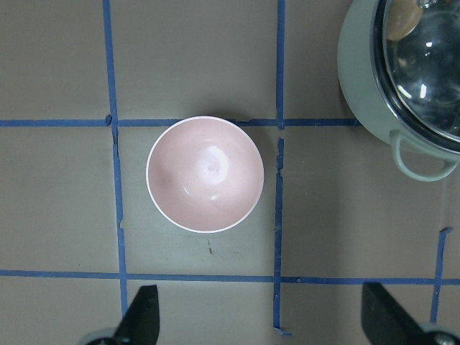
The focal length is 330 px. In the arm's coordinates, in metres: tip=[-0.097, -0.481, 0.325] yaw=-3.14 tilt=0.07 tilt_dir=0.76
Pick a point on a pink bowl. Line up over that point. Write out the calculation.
Pink bowl: pixel (205, 169)
Where the gripper would land: (252, 184)
Error right in the image ≈ -0.068 m
Error up in the image ≈ 0.013 m
Image right, in the arm's axes = (cos(yaw), sin(yaw)) = (cos(-3.14), sin(-3.14)) = (-1.000, -0.002)
Image up, in the arm's axes = (-sin(yaw), cos(yaw)) = (0.002, -1.000)
Move = error right × image right + error up × image up = -0.068 × (-1.000, -0.002) + 0.013 × (0.002, -1.000) = (0.068, -0.013) m
Target = tip + move = (-0.097, -0.481) + (0.068, -0.013) = (-0.029, -0.494) m
Length of the move = √(0.068² + (-0.013)²) = 0.069 m
Lined up to begin with (within 0.02 m)? 0.069 ≥ 0.02, so no
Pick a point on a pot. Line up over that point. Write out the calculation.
Pot: pixel (398, 57)
Where the gripper would land: (252, 184)
Error right in the image ≈ 0.178 m
Error up in the image ≈ 0.158 m
Image right, in the arm's axes = (cos(yaw), sin(yaw)) = (cos(-3.14), sin(-3.14)) = (-1.000, -0.002)
Image up, in the arm's axes = (-sin(yaw), cos(yaw)) = (0.002, -1.000)
Move = error right × image right + error up × image up = 0.178 × (-1.000, -0.002) + 0.158 × (0.002, -1.000) = (-0.178, -0.158) m
Target = tip + move = (-0.097, -0.481) + (-0.178, -0.158) = (-0.275, -0.639) m
Length of the move = √((-0.178)² + (-0.158)²) = 0.238 m
Lined up to begin with (within 0.02 m)? 0.238 ≥ 0.02, so no
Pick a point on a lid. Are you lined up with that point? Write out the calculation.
Lid: pixel (420, 36)
Where the gripper would land: (252, 184)
Error right in the image ≈ 0.203 m
Error up in the image ≈ 0.183 m
Image right, in the arm's axes = (cos(yaw), sin(yaw)) = (cos(-3.14), sin(-3.14)) = (-1.000, -0.002)
Image up, in the arm's axes = (-sin(yaw), cos(yaw)) = (0.002, -1.000)
Move = error right × image right + error up × image up = 0.203 × (-1.000, -0.002) + 0.183 × (0.002, -1.000) = (-0.203, -0.183) m
Target = tip + move = (-0.097, -0.481) + (-0.203, -0.183) = (-0.300, -0.664) m
Length of the move = √((-0.203)² + (-0.183)²) = 0.273 m
Lined up (within 0.02 m)? 0.273 ≥ 0.02, so no
